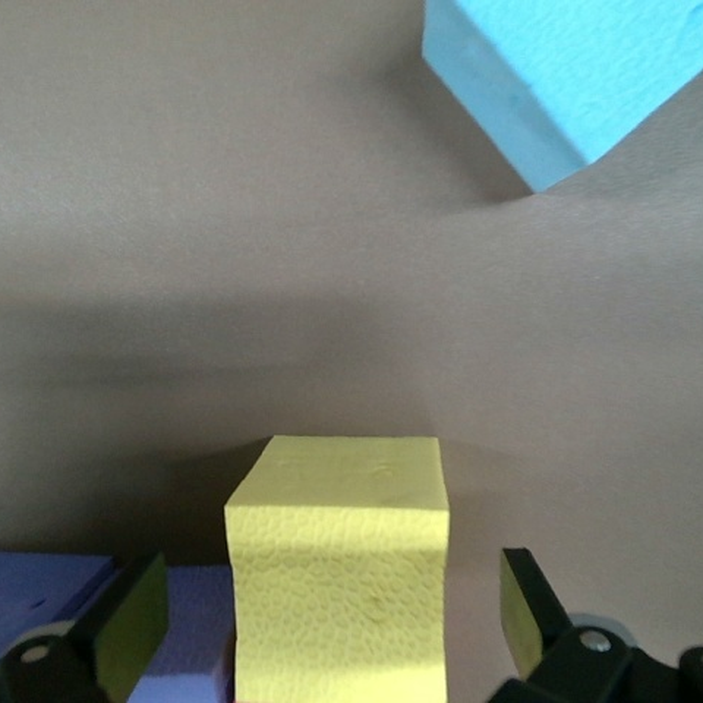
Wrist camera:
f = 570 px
Sideways, where's the blue block @ [558, 76] compared to the fingertips? Use a full sentence.
To line the gripper up with the blue block @ [558, 76], it needs to move 5.3 cm to the right.
What offset, measured in the gripper's frame, separates the fingertips from the yellow block @ [336, 519]? Use a full sentence.
Seen from the gripper's frame, the fingertips reach the yellow block @ [336, 519] by moving 0.2 cm to the right, 2.0 cm up and 1.7 cm back.
